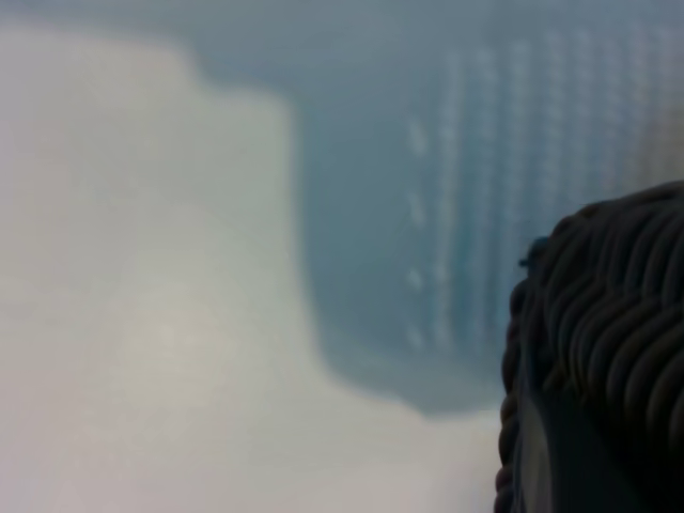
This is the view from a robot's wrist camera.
Tell me the distance from the viewpoint to the surface at x=392, y=462.
A) 39 cm
B) 56 cm
C) 27 cm
D) 18 cm
=> D
Tell me the distance from the viewpoint to the surface at x=419, y=472.
A) 18 cm
B) 38 cm
C) 9 cm
=> A
Roughly how far is the surface at x=419, y=472 from the surface at x=392, y=462 in the actual scene? A rough figure will do.
=> 1 cm
